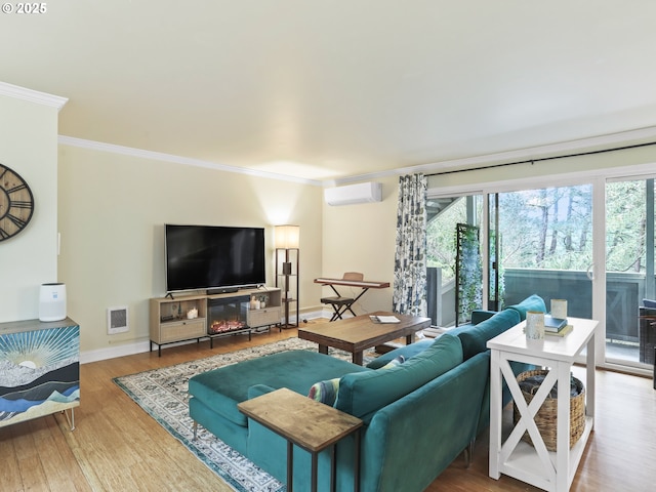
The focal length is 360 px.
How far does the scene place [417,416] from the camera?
1.53 m

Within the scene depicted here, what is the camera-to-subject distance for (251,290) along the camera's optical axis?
5.16 metres

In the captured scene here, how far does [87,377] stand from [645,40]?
505 cm

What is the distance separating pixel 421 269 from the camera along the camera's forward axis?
16.7 feet

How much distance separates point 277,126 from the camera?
3.49 metres

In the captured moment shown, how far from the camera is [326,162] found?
496cm

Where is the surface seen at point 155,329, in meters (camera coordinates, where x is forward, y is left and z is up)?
(4.29, 2.04, -0.99)

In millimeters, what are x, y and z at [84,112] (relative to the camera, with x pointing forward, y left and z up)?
(3125, 2100, 1154)

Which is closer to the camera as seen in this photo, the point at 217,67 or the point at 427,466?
the point at 427,466

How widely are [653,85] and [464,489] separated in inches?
119

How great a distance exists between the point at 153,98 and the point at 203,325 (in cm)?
276

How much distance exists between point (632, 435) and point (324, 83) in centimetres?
328

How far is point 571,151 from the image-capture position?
13.1ft

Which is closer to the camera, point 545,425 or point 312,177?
point 545,425

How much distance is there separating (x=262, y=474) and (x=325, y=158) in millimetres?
3621

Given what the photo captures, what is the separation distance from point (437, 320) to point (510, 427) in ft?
8.84

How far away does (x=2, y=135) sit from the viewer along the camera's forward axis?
8.54 ft

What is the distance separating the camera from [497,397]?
2070 mm

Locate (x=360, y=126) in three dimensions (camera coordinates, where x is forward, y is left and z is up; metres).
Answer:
(3.52, -0.31, 1.16)

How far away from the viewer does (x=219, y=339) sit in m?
5.00

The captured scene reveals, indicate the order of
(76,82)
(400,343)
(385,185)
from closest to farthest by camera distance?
(76,82) → (400,343) → (385,185)

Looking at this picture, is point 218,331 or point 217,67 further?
point 218,331

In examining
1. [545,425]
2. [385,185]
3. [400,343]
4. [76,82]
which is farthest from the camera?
[385,185]
